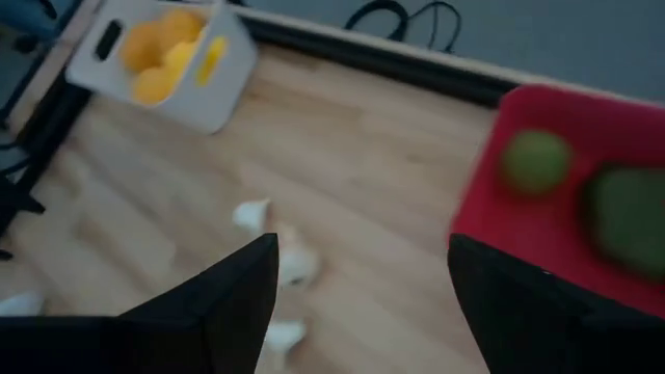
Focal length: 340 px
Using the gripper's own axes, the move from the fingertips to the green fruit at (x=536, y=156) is 115 millimeters right, 1 millimeter up and 109 millimeters forward.
